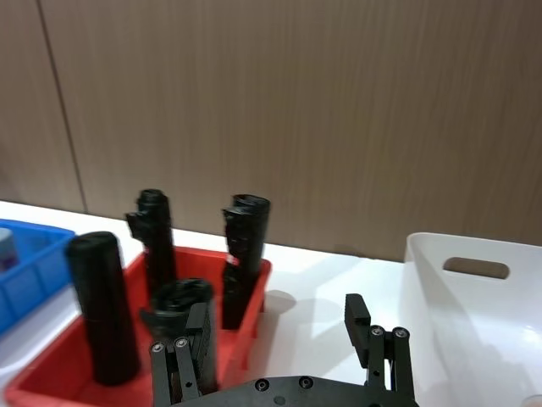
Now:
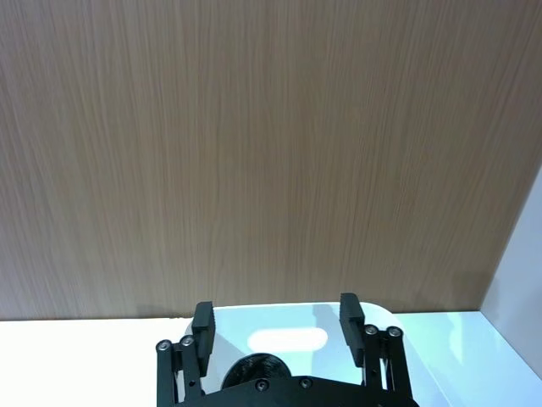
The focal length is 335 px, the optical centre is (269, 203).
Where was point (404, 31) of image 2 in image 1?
out of view
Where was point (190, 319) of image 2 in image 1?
[373, 262]
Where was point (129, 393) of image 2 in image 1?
[341, 293]
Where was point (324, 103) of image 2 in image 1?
[526, 95]
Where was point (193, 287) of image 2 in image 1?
[382, 235]
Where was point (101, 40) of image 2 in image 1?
[365, 48]
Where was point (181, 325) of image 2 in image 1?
[367, 263]
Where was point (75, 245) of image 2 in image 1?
[306, 190]
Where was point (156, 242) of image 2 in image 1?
[364, 194]
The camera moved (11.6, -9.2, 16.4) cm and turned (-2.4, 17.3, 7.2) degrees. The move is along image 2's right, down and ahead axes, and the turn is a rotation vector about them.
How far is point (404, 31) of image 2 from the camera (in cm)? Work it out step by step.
In image 1: out of view, so can't triangulate
Depth by eye: about 30.9 cm
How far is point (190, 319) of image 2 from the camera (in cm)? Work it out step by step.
In image 1: (373, 262)
Lens distortion: small
Without the rotation = (373, 262) rotated by (2.4, -17.3, -7.2) degrees = (274, 239)
Disparity in x = 274 - 190 = 84 px
Pixels from centre = 274 - 269 = 5 px
Depth = (focal length * move right - pixels from centre * move ahead) / disparity = (335 * 11.6 - 5 * 16.4) / 84 = (3886 - 82) / 84 = 3804 / 84 = 45.3 cm
